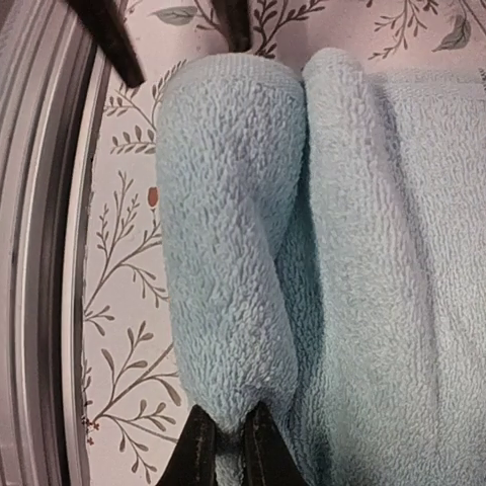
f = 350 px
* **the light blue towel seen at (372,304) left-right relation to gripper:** right
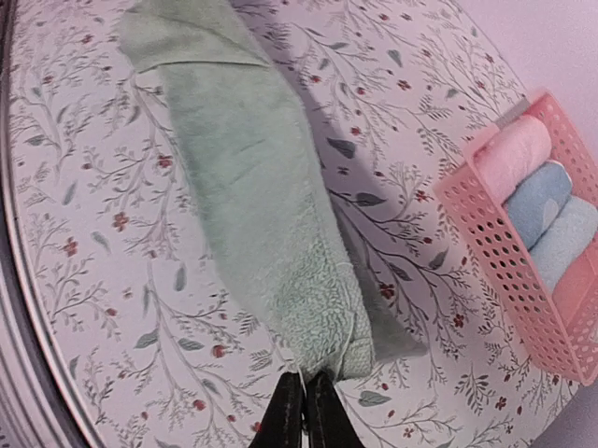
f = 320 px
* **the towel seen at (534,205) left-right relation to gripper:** right
